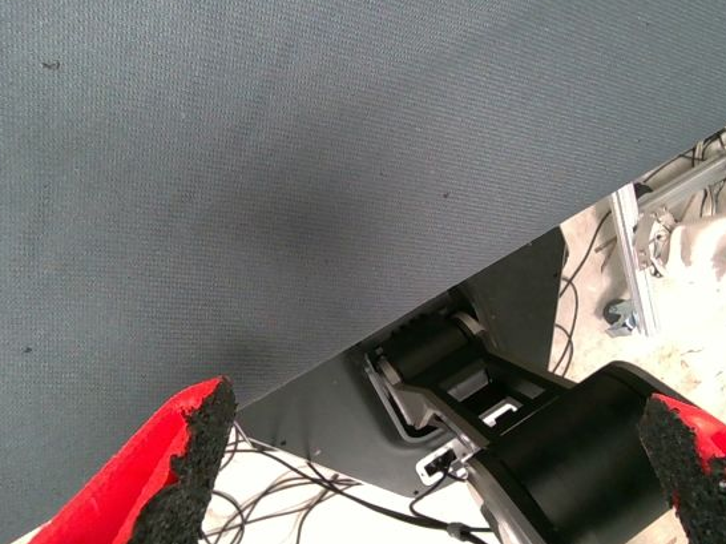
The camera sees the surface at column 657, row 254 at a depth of 111.5 cm.
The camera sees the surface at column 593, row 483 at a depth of 38.9 cm.
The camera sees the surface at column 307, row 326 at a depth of 13.9 cm.
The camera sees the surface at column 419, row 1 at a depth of 12.5 cm.
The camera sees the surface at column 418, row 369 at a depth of 77.1 cm.
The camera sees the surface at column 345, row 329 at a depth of 14.3 cm.
